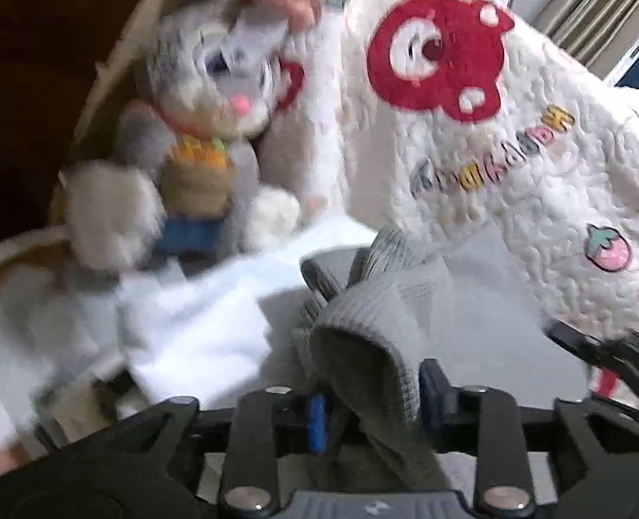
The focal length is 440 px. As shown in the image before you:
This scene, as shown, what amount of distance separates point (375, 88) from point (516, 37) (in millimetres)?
243

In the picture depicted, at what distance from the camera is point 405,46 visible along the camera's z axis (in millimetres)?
639

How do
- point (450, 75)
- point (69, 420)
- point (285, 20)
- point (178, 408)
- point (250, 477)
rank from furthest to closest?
point (450, 75) > point (285, 20) > point (69, 420) > point (178, 408) > point (250, 477)

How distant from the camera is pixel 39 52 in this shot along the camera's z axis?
0.858ft

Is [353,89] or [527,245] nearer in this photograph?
[527,245]

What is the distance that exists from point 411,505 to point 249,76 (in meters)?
0.56

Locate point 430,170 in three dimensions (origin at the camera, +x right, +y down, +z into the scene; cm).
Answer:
(16.2, -13.1, 62.8)

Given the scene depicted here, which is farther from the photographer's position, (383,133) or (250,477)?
(383,133)

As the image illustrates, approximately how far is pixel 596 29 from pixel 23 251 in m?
2.94

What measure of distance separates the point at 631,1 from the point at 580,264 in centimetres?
259.5

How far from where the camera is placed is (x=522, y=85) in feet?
1.87

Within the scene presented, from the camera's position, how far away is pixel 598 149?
0.52 meters

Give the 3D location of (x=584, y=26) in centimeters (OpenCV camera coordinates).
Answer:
(158.3, -146.8, 207.8)

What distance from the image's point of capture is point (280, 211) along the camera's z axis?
22.71 inches

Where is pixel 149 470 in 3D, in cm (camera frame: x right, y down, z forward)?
(-3.1, 3.6, 6.7)

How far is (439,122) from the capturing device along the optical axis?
61.8cm

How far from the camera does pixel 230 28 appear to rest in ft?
1.65

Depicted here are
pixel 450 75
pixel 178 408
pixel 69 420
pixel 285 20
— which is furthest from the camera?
pixel 450 75

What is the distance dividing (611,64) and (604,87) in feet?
7.23

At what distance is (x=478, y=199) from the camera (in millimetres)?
595

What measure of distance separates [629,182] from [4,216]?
747 mm

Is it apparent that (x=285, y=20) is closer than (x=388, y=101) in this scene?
Yes

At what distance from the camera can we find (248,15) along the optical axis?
503 millimetres
